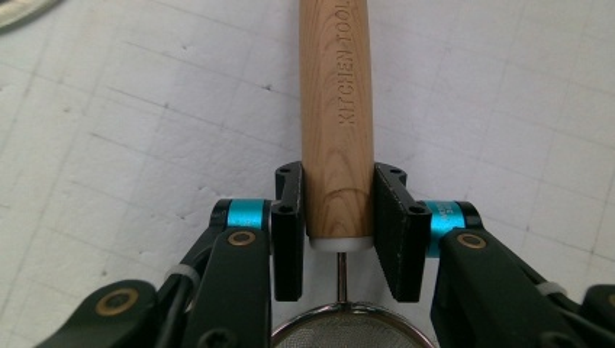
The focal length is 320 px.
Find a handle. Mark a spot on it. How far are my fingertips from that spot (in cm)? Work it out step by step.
Where the fingertips would meet: pixel (336, 191), depth ≈ 11.2 cm
Handle: pixel (334, 31), depth ≈ 8.9 cm
Forward = object depth - fingertip depth = 8.9 - 11.2 = -2.3 cm
Right of the fingertips ≈ -0.3 cm
Down from the fingertips ≈ -4.7 cm
Straight-line distance = sqrt(forward^2 + right^2 + down^2) = sqrt((-2.3)^2 + (-0.3)^2 + (-4.7)^2) = 5.2 cm
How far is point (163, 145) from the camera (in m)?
0.12
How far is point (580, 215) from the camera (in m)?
0.11
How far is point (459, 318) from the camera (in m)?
0.06
